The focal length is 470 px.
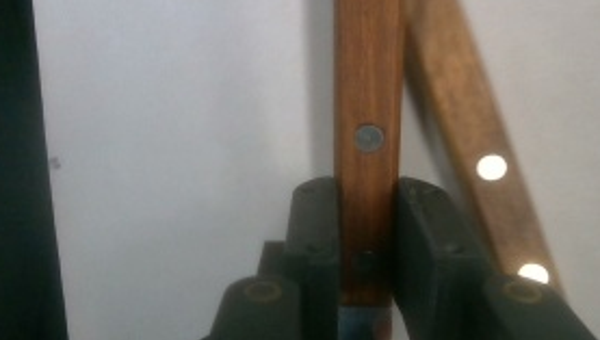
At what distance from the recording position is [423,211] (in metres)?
0.080

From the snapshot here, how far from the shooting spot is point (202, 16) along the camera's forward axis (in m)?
0.125

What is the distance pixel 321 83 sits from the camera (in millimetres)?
122

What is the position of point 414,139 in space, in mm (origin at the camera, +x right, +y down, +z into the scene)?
(30, -8, 120)

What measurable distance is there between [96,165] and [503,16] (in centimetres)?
11.2

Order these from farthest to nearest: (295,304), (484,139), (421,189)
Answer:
(484,139) → (421,189) → (295,304)

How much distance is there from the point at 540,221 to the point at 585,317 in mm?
27

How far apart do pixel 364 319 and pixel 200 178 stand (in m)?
0.057

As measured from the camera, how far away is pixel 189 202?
0.397ft

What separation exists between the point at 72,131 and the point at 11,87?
0.79 inches

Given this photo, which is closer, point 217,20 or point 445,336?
point 445,336

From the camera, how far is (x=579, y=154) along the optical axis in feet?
0.388

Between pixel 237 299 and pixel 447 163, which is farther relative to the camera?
pixel 447 163

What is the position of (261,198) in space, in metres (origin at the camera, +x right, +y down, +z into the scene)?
(-0.010, 0.007, 0.120)

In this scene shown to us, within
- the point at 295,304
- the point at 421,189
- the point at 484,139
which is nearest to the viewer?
the point at 295,304

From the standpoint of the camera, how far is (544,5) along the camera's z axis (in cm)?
12.1

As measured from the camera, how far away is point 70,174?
12.3 centimetres

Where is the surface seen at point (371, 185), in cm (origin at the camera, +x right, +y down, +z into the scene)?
(1.3, 0.3, 8.7)

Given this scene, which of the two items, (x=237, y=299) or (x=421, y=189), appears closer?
(x=237, y=299)

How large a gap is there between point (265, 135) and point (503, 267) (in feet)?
0.216

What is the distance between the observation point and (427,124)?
119 millimetres

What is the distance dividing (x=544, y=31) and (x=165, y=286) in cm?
11.8

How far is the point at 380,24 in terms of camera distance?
8.2 cm
